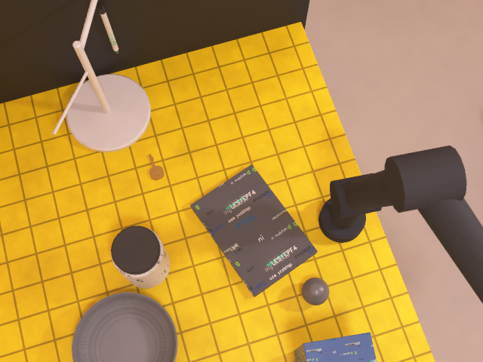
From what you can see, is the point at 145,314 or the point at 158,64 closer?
the point at 145,314

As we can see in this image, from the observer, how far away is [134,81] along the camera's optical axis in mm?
1192

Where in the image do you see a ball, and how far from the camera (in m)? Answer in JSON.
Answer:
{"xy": [315, 291], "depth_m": 1.033}

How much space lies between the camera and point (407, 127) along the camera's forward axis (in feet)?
7.031

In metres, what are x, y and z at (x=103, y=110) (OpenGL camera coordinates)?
(-0.256, 0.130, -1.170)

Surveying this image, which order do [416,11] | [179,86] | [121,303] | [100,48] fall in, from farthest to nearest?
1. [416,11]
2. [179,86]
3. [100,48]
4. [121,303]

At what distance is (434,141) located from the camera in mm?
2127

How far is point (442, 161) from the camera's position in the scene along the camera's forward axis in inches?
25.11

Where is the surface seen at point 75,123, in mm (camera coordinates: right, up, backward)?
(-304, 106, -1162)

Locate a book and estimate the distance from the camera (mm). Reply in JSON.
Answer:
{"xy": [253, 230], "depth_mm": 1099}

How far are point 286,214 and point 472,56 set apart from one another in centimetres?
143.0

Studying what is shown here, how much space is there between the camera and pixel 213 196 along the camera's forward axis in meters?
1.118

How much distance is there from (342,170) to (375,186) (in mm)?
381

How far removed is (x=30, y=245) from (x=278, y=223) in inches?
17.10

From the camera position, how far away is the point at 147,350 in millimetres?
1044

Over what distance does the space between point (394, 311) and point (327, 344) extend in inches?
8.92

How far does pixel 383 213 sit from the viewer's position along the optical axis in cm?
204.8

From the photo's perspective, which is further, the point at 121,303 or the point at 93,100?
the point at 93,100

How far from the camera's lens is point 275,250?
3.568 ft
